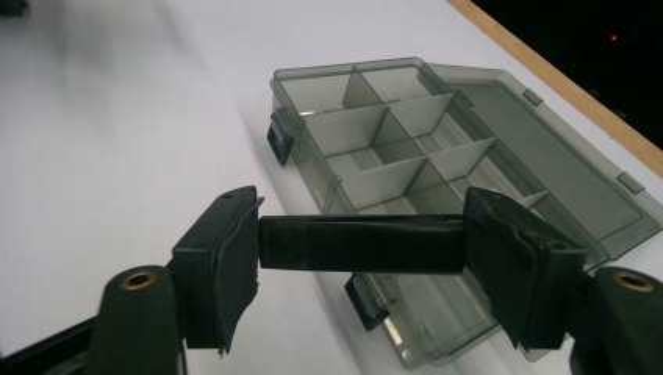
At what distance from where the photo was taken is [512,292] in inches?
2.63

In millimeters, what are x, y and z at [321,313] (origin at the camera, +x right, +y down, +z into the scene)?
(-5, 67, 180)

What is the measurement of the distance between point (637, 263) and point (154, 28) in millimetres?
436

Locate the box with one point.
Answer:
(407,157)

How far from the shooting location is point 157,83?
10.28 inches

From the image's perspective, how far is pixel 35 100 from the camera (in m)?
0.226

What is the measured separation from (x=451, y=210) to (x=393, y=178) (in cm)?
3.9

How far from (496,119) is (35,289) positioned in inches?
14.00

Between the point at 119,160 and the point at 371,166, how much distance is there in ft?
0.549

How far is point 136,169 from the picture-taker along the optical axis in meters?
0.211

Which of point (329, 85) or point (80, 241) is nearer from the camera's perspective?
point (80, 241)

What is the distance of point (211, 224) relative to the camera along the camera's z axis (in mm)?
72

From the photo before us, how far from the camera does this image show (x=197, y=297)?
63 millimetres

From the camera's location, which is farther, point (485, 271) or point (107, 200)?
point (107, 200)

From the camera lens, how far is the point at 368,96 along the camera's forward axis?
9.74 inches

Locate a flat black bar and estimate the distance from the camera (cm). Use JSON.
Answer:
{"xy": [361, 244], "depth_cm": 8.7}

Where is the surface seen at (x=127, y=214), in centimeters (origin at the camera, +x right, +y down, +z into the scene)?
(-11.5, 1.6, 19.2)

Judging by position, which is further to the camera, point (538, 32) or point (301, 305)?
point (538, 32)

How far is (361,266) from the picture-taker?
0.286ft
